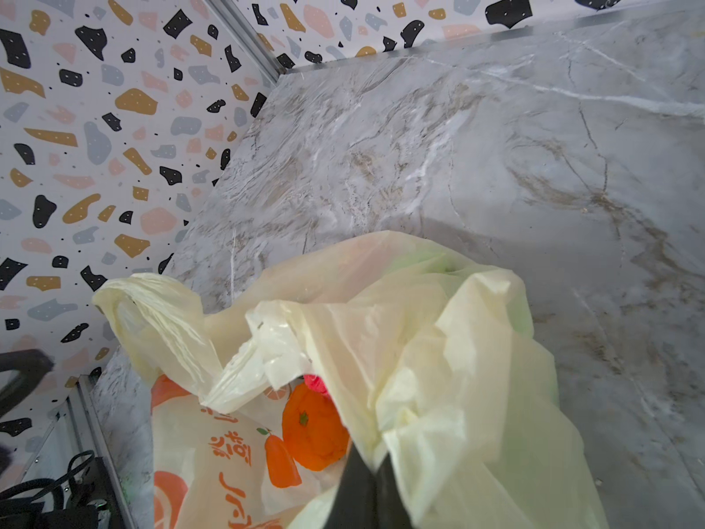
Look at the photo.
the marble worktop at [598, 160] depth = 0.25 m.
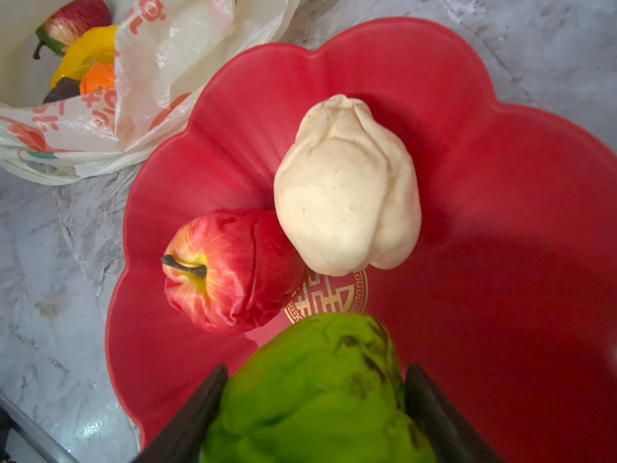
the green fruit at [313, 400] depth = 0.06 m.
